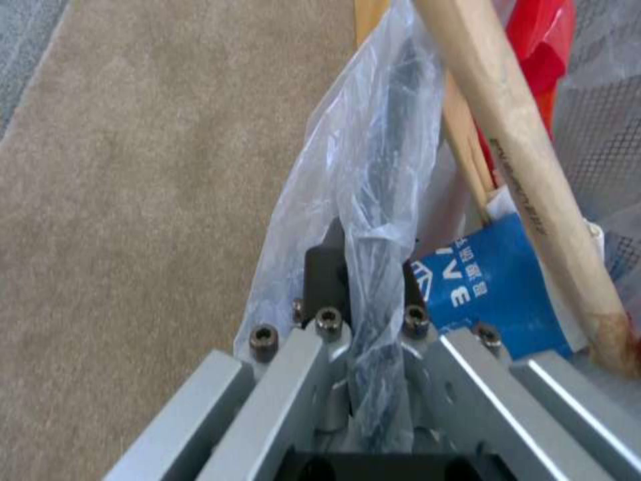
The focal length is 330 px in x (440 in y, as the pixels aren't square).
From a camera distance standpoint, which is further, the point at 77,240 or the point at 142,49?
the point at 142,49

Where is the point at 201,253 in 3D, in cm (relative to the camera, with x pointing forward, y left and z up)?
(47.2, 17.0, -1.0)

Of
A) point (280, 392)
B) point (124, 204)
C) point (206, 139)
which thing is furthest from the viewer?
point (206, 139)

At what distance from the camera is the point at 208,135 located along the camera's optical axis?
21.64 inches

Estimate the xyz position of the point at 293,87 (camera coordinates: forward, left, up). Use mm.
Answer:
(626, 50, 226)

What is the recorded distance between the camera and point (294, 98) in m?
0.61

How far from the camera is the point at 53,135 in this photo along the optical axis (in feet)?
1.65

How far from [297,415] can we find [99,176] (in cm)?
54.0

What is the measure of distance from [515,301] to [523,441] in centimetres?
9.1

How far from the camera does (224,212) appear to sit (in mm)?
502

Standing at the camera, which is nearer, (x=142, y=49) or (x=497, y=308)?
(x=497, y=308)

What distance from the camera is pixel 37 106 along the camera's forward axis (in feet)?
1.70

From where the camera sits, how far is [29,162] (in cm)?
48.0

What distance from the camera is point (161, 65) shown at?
592mm

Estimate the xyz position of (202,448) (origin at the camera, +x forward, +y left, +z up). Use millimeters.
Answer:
(68, 24, -32)

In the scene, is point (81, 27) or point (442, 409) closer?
point (442, 409)

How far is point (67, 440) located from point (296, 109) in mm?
491

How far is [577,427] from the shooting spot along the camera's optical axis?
6.9 cm

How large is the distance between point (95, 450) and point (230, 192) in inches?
11.91

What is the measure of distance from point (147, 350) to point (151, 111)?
311 millimetres

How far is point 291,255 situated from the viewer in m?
0.14

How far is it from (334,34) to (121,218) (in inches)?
19.93

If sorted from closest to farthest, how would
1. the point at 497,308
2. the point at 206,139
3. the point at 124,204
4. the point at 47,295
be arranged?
the point at 497,308 → the point at 47,295 → the point at 124,204 → the point at 206,139
